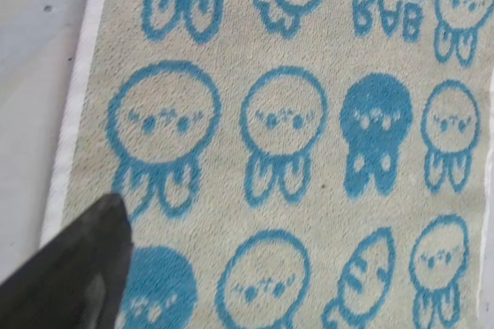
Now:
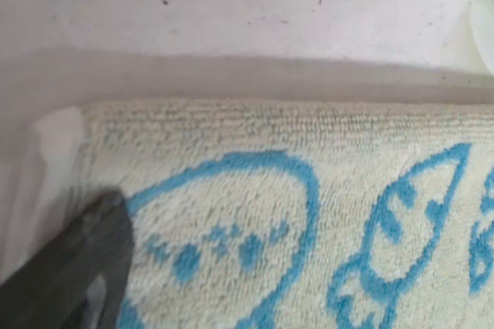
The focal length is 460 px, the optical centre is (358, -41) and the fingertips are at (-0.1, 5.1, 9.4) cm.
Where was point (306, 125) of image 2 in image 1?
out of view
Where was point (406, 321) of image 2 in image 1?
[308, 32]
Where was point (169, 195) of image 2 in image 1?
out of view
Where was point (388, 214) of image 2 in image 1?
out of view
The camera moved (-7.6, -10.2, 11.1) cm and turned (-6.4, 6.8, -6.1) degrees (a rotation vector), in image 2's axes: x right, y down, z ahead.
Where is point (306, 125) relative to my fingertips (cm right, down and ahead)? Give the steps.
In image 1: out of view, so can't triangulate
Estimated depth: about 12.0 cm
Right of the camera: about -1.4 cm
Down from the camera: about 4.1 cm
From the fingertips = (right, down, depth) - fingertips = (-1.4, 4.1, 12.0) - (-0.1, 5.1, 9.4) = (-1.3, -1.0, 2.6) cm
If I closed now, would that point be between the fingertips? no
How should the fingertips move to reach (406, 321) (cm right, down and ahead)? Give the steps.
In image 1: (308, 32)
Lens distortion: small
Corrected for the turn = (308, 32) rotated by (6.4, -6.8, 6.1) degrees = (248, -28)
Shift in y = -28 - 321 = -349 px
Pixels from centre = -28 - (-41) = 13 px
Depth = (focal length * move down - pixels from centre * move ahead) / shift = (460 * (-10.2) - 13 * 11.1) / (-349) = (-4692 - 144.3) / (-349) = -4836.3 / (-349) = 13.9 cm
Right of the camera: about 1.4 cm
Down from the camera: about 10.3 cm
From the fingertips = (right, down, depth) - fingertips = (1.4, 10.3, 13.9) - (-0.1, 5.1, 9.4) = (1.5, 5.2, 4.5) cm
If I closed now, would that point be between the fingertips? no
